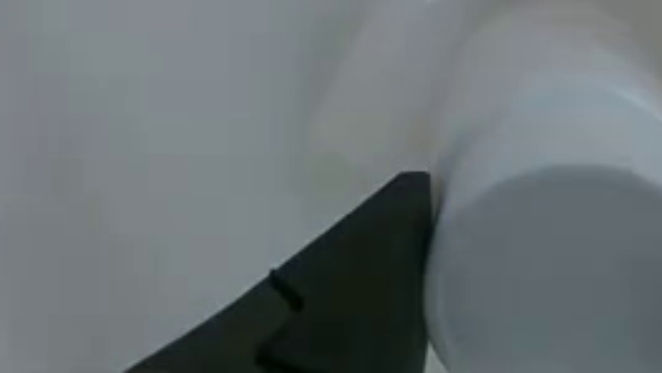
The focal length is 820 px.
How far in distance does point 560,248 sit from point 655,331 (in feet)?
0.050

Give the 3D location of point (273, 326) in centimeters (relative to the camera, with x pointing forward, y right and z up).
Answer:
(6.9, -0.4, -1.1)

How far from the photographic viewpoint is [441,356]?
0.097m

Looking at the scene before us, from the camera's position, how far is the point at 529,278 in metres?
0.091

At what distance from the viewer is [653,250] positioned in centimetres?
8.7

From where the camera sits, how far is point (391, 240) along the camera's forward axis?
0.278ft

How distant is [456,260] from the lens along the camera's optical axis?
9.1cm

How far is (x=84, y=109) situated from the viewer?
0.201 meters

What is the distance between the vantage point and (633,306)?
9.0 centimetres

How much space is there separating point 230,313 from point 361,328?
1.1 cm

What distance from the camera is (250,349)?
0.216ft

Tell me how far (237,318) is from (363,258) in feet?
0.048

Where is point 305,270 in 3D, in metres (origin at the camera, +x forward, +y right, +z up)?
(0.078, -0.002, -0.007)

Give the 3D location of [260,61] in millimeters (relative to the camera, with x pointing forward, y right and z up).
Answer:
(195, -16, 29)

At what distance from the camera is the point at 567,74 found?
10.9 centimetres

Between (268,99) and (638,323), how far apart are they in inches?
4.84
